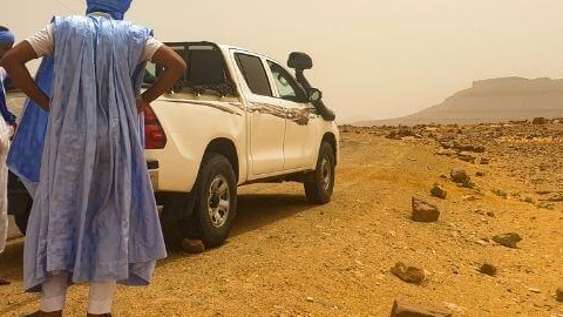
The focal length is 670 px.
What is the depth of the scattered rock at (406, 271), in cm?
615.6
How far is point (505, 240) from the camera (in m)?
8.227
